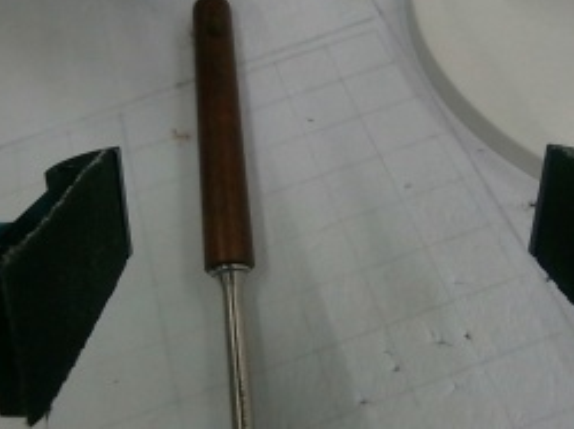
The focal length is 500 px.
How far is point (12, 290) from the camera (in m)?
0.06
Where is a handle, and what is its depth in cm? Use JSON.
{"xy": [228, 251], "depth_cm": 16.5}
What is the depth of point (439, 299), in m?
0.16
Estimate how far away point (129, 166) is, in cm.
20.4
